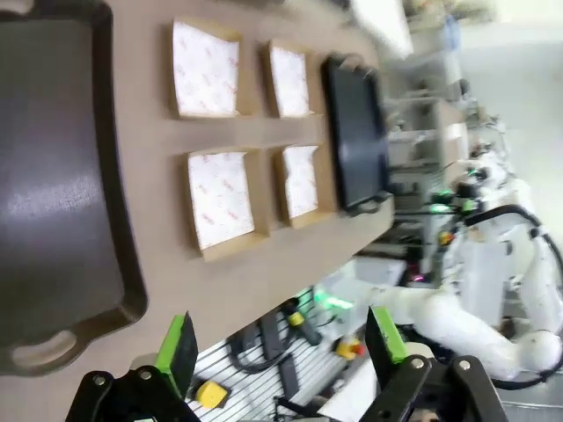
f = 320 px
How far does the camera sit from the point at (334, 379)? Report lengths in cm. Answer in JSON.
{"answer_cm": 102.3}
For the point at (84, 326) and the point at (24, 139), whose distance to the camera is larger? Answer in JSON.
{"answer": "point at (84, 326)"}
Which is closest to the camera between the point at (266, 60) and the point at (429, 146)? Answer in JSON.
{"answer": "point at (266, 60)"}
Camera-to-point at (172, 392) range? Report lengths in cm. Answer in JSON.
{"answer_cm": 8.7}
